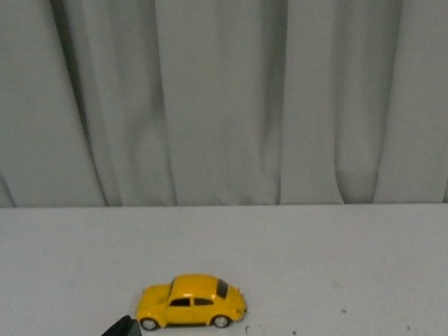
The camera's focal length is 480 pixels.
Distance from the end of the fingers to the toy seen at [197, 299], please.
13.5 in.
